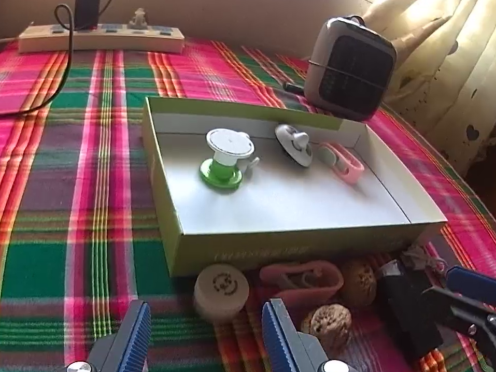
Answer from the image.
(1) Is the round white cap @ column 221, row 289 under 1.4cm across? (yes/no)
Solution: no
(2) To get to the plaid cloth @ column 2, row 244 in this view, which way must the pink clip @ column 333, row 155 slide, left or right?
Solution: left
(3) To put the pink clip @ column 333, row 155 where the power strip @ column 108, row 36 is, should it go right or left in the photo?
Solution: left
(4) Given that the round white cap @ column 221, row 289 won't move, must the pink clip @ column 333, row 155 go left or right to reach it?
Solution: left
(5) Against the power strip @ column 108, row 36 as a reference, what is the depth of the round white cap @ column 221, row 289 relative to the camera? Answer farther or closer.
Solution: closer
